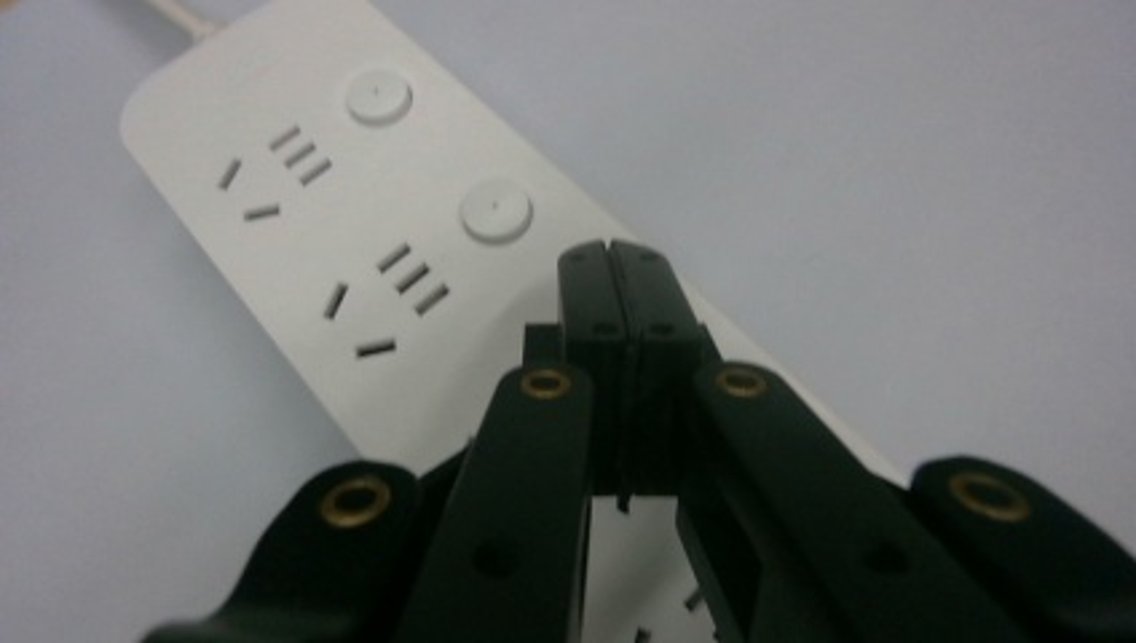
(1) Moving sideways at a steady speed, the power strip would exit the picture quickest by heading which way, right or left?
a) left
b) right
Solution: a) left
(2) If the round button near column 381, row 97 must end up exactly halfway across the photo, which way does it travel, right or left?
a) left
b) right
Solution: b) right
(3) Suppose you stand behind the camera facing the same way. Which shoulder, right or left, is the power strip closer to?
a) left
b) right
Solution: a) left
